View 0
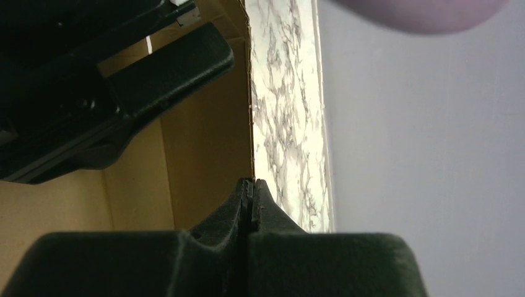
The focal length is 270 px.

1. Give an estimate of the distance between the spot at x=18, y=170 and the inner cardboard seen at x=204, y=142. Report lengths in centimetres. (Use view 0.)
Looks like 11.0 centimetres.
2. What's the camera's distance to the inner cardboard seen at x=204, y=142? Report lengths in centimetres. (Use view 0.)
19.5 centimetres or so.
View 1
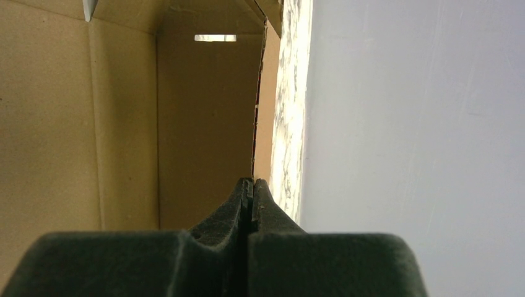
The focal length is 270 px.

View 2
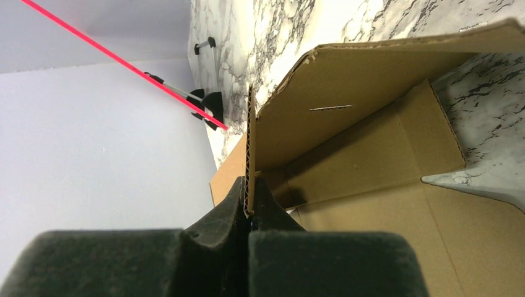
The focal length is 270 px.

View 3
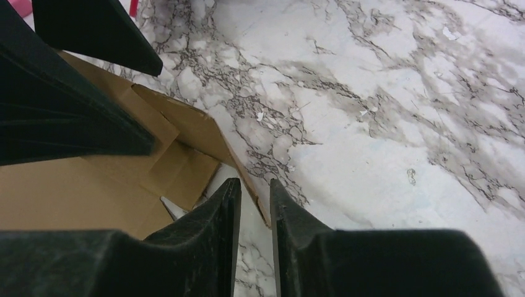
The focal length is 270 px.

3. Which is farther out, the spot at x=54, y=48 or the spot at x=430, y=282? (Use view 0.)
That's the spot at x=430, y=282.
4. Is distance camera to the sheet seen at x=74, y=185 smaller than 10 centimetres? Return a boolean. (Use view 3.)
False
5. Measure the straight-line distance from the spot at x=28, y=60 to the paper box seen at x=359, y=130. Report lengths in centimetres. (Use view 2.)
Estimated: 79.7 centimetres.
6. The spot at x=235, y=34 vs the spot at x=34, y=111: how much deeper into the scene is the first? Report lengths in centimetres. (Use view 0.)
Roughly 7.6 centimetres farther from the camera.
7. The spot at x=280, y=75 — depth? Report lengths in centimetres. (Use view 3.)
Approximately 24.7 centimetres.
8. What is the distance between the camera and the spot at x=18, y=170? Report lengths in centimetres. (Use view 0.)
Roughly 9.6 centimetres.
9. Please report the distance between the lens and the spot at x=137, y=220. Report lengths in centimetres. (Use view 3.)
Depth: 21.8 centimetres.
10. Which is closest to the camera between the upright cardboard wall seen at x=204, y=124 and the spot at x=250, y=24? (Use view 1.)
Closer: the spot at x=250, y=24
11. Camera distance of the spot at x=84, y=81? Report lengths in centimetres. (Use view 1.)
Around 14.4 centimetres.
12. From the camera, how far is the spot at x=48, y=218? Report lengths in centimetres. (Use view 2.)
Close to 58.5 centimetres.
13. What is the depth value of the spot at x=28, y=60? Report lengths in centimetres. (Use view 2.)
About 63.6 centimetres from the camera.
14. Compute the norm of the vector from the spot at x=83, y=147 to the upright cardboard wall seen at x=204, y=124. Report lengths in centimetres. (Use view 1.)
My estimate is 7.7 centimetres.
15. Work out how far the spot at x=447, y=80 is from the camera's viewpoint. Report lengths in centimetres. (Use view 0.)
Roughly 47.7 centimetres.
